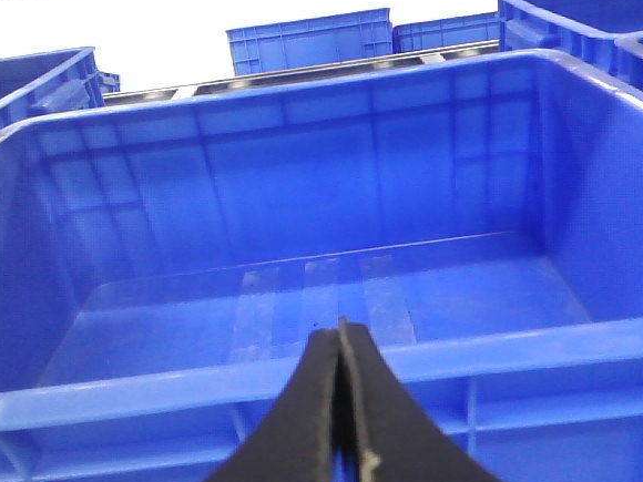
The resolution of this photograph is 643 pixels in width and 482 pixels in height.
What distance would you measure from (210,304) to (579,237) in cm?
28.9

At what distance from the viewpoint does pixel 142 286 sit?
491 mm

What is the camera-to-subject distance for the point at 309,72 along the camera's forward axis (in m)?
1.022

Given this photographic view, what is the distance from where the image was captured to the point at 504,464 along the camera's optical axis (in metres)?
0.189

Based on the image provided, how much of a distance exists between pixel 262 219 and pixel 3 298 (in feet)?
0.643

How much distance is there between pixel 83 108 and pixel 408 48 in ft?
3.694

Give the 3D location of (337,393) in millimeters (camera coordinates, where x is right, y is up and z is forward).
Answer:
(3, -26, 92)

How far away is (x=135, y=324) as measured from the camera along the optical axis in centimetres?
44.7

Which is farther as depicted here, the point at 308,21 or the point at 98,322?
the point at 308,21

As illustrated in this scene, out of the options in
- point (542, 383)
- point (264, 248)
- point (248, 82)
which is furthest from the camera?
point (248, 82)

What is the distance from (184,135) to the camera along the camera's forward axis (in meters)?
0.432

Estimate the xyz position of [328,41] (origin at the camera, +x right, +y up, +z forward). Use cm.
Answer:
(1.8, 48.8, 131.4)

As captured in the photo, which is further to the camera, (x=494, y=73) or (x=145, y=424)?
(x=494, y=73)

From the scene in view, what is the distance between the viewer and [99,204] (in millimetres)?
462

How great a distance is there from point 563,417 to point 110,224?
40.3 centimetres

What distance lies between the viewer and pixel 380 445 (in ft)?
0.239

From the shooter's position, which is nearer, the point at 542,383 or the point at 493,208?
the point at 542,383

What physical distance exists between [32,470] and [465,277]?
33.6 centimetres

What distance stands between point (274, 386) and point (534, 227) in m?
0.360

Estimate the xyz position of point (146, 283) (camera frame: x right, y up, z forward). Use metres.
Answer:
(-0.156, -0.037, 0.493)

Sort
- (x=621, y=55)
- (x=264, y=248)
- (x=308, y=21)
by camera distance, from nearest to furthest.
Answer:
(x=621, y=55), (x=264, y=248), (x=308, y=21)

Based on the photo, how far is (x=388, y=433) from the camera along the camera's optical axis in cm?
7.6

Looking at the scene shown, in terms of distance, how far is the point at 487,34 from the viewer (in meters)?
1.555
